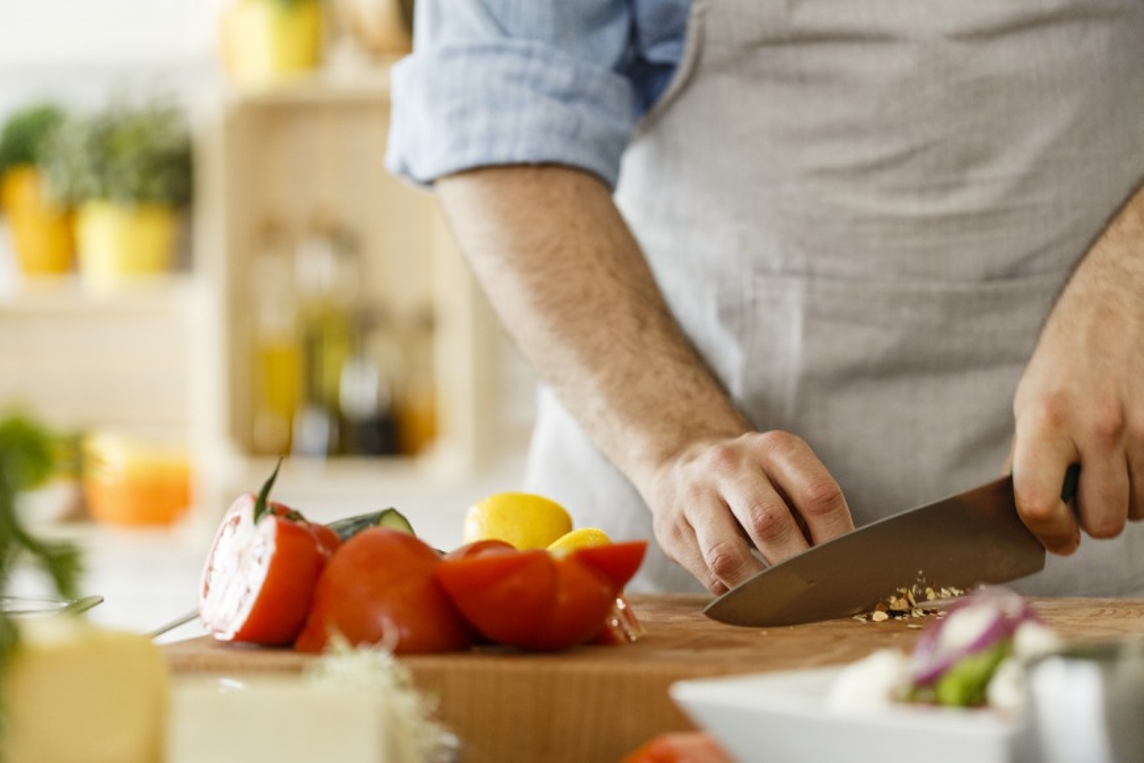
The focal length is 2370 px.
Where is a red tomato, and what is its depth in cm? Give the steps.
Pixel: (539, 591)
Edge pixels: (450, 596), (634, 572)
Size in pixels = sqrt((634 - 450)**2 + (596 - 572)**2) = 186 px
Physical size ~ 8.2 cm
Depth = focal length * physical size / size in pixels = 2370 * 8.2 / 186 = 104.5 cm
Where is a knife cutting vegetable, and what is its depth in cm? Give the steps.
Pixel: (894, 559)
Edge pixels: (708, 615), (1073, 496)
Size in pixels = sqrt((1073 - 708)**2 + (615 - 496)**2) = 384 px
Physical size ~ 20.1 cm
Depth = focal length * physical size / size in pixels = 2370 * 20.1 / 384 = 124.1 cm
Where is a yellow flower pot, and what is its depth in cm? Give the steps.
Pixel: (124, 241)
Edge pixels: (78, 246), (175, 234)
Size in pixels = sqrt((175 - 78)**2 + (246 - 234)**2) = 98 px
Physical size ~ 10.8 cm
Depth = focal length * physical size / size in pixels = 2370 * 10.8 / 98 = 261.2 cm
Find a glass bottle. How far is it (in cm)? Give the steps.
Pixel: (274, 344)
Edge pixels: (271, 220), (274, 454)
Size in pixels = sqrt((274 - 271)**2 + (454 - 220)**2) = 234 px
Physical size ~ 25.9 cm
Depth = focal length * physical size / size in pixels = 2370 * 25.9 / 234 = 262.3 cm
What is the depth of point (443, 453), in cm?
254.1
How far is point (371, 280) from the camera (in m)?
2.649
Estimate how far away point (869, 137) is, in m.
1.504
